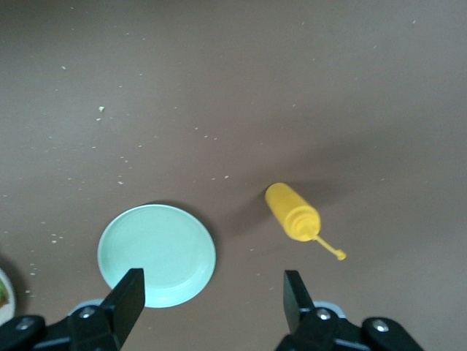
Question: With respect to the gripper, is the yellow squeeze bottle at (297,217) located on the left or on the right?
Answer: Right.

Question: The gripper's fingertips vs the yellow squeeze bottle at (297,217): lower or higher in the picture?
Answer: Lower.

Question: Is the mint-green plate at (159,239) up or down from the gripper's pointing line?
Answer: Down.

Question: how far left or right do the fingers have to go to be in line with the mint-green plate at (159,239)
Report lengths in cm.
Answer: 12 centimeters left.

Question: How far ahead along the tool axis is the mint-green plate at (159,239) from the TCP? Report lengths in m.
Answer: 0.33 meters.

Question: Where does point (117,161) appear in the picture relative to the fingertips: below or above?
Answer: Above.

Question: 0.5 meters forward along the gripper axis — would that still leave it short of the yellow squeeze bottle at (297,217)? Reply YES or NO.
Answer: NO.

